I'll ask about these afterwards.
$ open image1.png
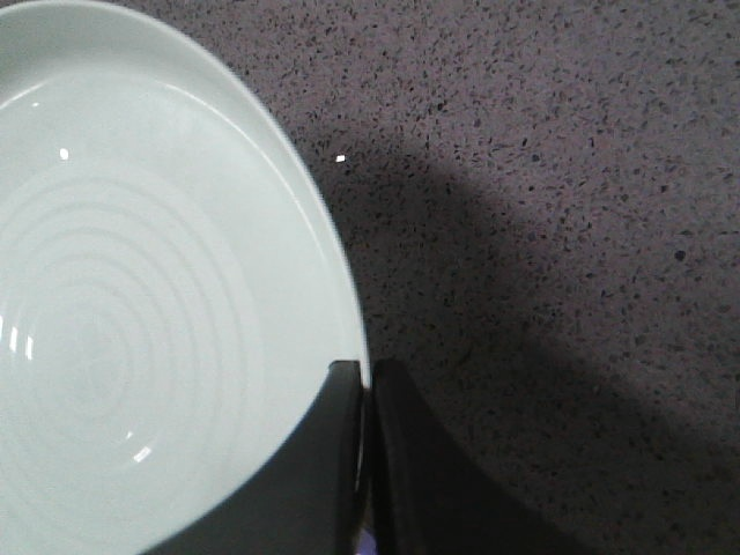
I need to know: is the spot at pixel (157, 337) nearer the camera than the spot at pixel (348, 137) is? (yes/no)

yes

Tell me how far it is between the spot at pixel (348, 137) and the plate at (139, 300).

13.0 cm

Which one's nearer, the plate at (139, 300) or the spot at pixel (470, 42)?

the plate at (139, 300)

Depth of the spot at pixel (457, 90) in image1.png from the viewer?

23.1 cm

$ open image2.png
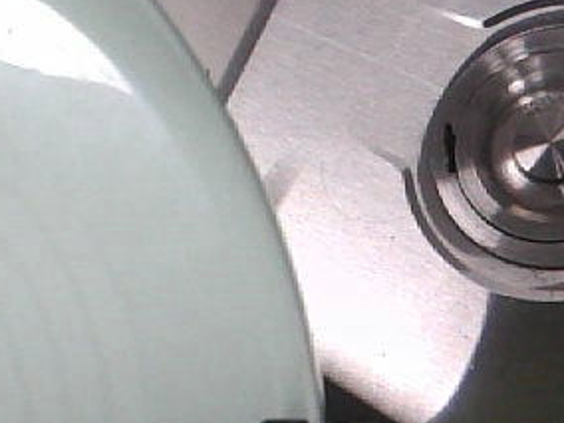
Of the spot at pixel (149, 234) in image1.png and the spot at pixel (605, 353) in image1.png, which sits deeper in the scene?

the spot at pixel (605, 353) in image1.png

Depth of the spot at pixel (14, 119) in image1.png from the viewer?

15.5 cm

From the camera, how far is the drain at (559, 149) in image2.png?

41.1 cm

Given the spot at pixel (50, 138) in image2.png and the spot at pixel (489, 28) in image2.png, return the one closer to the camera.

the spot at pixel (50, 138) in image2.png

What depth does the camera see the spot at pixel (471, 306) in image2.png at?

41.1 cm

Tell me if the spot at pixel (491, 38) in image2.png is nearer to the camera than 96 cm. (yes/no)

yes

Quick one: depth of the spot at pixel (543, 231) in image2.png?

40.7 cm

